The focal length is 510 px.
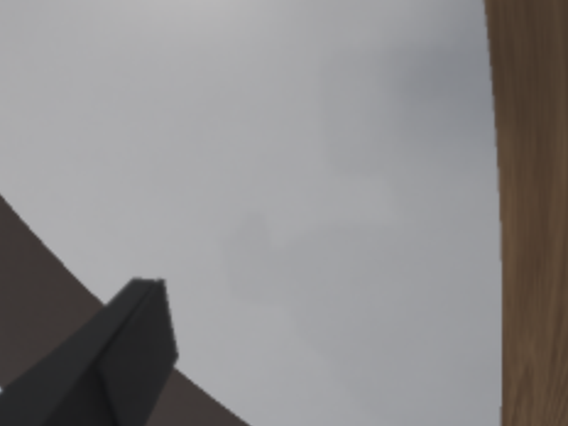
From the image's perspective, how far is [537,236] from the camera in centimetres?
14.0

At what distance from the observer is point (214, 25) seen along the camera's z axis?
0.123 meters

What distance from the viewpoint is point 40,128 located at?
166 millimetres

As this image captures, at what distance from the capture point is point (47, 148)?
0.172 m

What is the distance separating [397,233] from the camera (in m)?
0.153

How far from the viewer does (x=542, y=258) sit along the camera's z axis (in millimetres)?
145

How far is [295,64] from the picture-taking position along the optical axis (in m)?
0.124

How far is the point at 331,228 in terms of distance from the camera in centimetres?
15.9

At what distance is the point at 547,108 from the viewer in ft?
0.369

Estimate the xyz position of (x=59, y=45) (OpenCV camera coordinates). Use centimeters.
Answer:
(-7.0, -4.8, 14.0)
